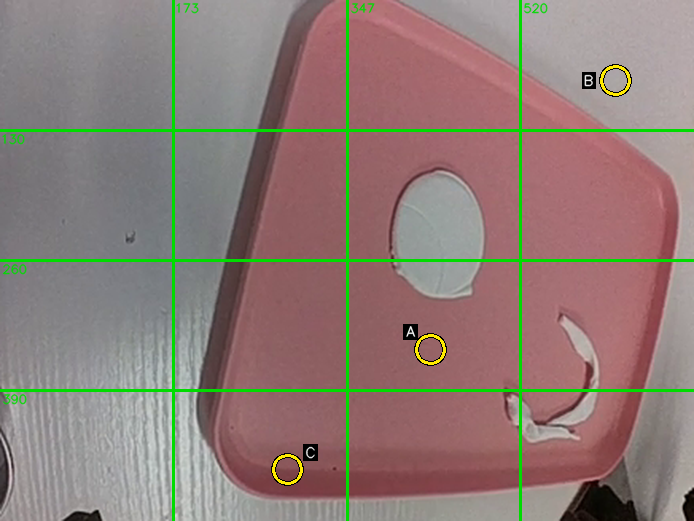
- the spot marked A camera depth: 259 mm
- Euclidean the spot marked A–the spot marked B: 223 mm
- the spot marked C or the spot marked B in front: the spot marked C
